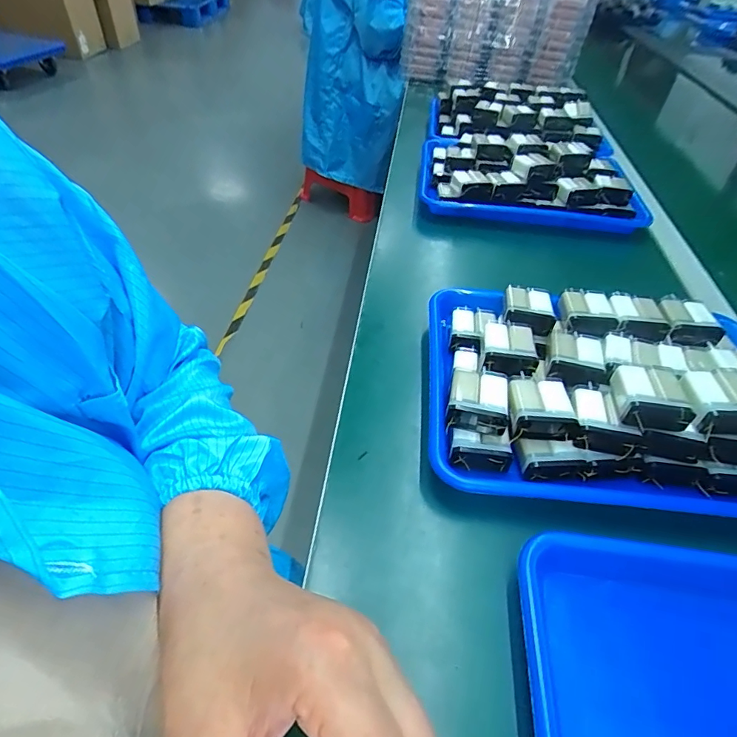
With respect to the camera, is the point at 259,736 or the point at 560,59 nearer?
the point at 259,736

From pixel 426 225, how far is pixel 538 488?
45.5cm

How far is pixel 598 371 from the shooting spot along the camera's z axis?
40.5 centimetres

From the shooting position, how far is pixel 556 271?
675mm

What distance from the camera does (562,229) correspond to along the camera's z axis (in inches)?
26.55

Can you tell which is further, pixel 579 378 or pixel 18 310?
pixel 579 378

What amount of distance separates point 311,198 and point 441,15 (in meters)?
1.433

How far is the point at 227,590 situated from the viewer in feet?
0.608

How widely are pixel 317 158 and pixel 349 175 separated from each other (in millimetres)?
165

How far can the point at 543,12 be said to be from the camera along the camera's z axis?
113.4 centimetres

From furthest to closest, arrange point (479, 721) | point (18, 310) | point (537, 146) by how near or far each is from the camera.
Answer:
1. point (537, 146)
2. point (479, 721)
3. point (18, 310)

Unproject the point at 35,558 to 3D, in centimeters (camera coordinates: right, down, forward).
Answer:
(-11.3, 6.5, 15.7)

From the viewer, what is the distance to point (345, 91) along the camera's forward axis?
1.989 metres

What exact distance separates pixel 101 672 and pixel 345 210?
2.392 meters

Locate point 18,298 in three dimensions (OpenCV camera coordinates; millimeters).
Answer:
(-136, -27, 179)

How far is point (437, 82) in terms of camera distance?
1.221 m

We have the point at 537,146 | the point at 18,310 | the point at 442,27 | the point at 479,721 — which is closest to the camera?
the point at 18,310

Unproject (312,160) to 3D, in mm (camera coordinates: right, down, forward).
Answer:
(-265, -985, 2192)

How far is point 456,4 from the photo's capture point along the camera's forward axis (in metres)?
1.106

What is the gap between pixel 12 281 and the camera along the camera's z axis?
0.574 feet

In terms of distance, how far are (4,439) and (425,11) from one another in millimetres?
1396

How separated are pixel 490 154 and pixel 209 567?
0.724m

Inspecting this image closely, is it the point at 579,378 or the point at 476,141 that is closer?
the point at 579,378
